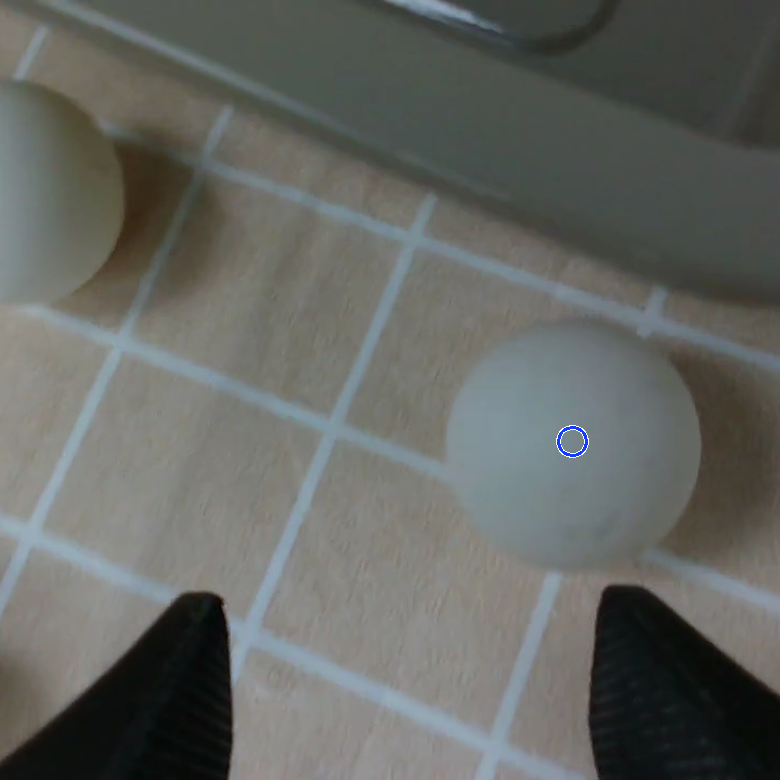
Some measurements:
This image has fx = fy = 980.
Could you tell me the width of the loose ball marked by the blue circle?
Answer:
3.9 cm
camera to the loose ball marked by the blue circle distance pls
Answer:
14.3 cm
